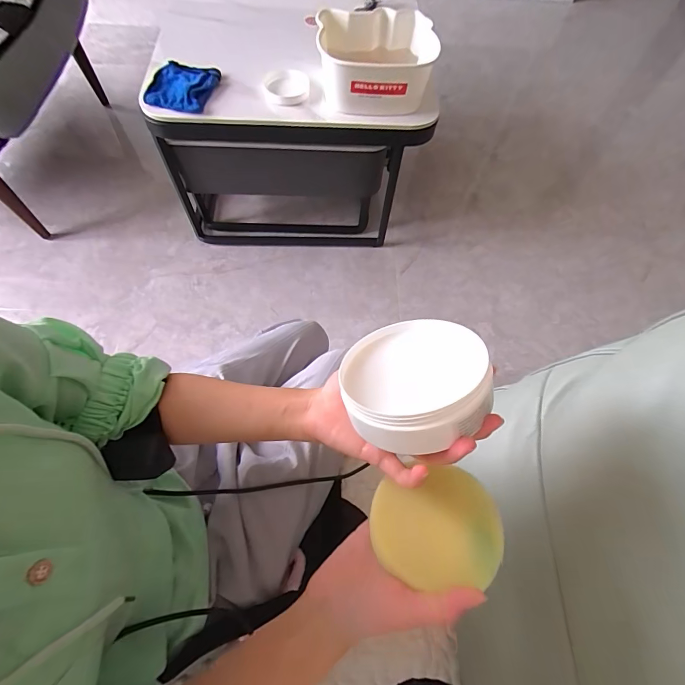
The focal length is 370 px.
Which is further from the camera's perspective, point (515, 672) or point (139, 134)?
point (139, 134)

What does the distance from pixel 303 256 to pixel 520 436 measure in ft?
3.039

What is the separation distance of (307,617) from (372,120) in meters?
0.944

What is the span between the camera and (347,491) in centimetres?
52.4

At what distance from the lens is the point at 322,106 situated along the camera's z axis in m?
0.849

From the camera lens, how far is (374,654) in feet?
1.450

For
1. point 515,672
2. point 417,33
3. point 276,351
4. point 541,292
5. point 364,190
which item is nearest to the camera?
point 515,672

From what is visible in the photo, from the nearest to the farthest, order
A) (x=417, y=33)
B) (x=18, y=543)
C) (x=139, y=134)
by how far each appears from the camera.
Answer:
(x=18, y=543) < (x=417, y=33) < (x=139, y=134)

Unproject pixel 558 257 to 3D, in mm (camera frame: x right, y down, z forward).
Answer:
(722, -283, 1239)

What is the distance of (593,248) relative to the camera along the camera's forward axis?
124.4 cm

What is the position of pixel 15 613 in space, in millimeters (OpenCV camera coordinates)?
(-165, 137, 188)

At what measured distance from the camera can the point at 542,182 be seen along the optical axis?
1.569 meters

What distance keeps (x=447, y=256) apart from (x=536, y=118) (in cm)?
92.2

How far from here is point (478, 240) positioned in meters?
1.248

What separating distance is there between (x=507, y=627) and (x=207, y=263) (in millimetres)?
1101

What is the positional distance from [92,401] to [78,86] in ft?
5.577

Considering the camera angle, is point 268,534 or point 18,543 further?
point 268,534

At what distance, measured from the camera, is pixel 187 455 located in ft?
1.488

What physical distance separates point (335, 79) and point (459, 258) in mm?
653

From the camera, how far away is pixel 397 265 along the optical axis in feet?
3.987

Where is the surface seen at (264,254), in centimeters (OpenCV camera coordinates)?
(-24.7, -27.7, 117.2)

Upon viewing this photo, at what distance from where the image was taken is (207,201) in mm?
1083

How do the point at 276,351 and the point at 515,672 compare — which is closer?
the point at 515,672
